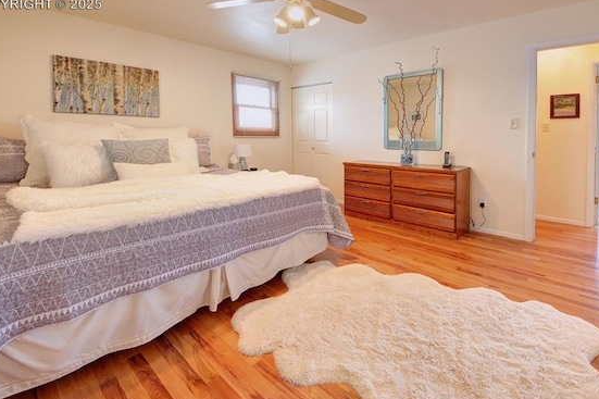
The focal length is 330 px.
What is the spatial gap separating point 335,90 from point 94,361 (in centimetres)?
434

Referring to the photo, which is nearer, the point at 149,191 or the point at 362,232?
the point at 149,191

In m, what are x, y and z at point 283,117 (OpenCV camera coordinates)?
(-0.25, -1.33, 5.49)

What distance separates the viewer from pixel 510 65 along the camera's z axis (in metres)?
3.34

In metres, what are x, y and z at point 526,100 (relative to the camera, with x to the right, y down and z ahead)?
(2.28, -0.99, 3.25)

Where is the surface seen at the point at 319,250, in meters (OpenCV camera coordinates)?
(0.17, 0.44, 2.85)

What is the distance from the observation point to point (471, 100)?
12.0 ft

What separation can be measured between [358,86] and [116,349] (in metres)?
4.17

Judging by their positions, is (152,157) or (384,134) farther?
(384,134)

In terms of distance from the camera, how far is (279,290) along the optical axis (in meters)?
2.41

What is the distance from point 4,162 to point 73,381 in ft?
6.97

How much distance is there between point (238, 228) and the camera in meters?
2.13

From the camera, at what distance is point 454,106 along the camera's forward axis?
3.80 meters

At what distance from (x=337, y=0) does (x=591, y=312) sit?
2945mm

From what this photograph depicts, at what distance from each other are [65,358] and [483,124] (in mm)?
3981

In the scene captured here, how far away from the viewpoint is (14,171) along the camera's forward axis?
283 cm

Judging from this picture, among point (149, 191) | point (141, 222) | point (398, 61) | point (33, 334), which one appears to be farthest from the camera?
point (398, 61)

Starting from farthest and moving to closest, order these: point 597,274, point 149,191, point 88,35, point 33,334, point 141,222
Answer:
point 88,35
point 597,274
point 149,191
point 141,222
point 33,334

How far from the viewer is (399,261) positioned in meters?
2.90

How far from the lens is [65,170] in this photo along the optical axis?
8.42ft

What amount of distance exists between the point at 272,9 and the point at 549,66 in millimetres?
3437

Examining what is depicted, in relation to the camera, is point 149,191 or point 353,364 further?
point 149,191

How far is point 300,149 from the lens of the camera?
18.3 ft
